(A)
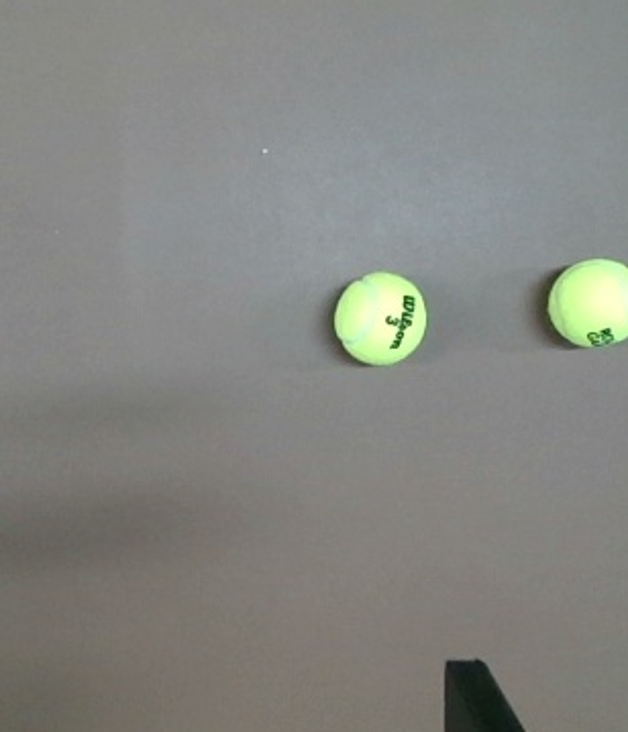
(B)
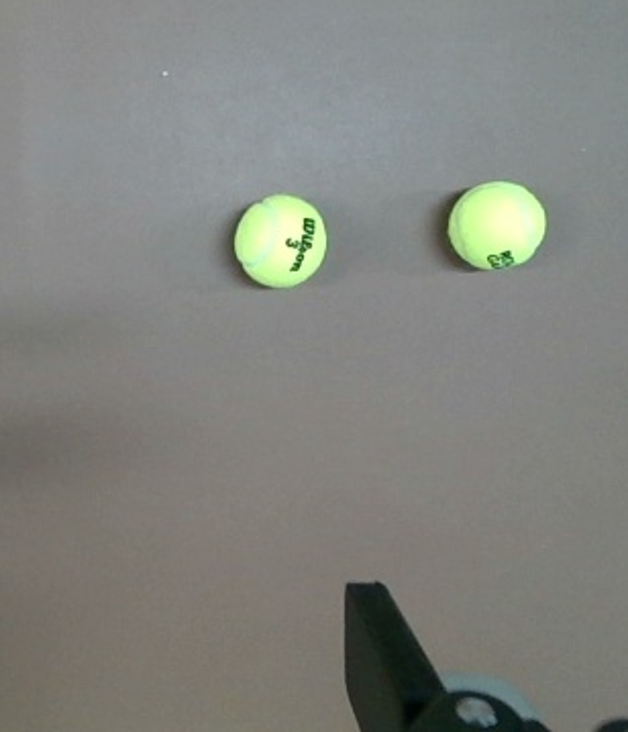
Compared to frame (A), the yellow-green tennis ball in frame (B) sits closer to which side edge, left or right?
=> left
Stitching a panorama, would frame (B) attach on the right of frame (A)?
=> yes
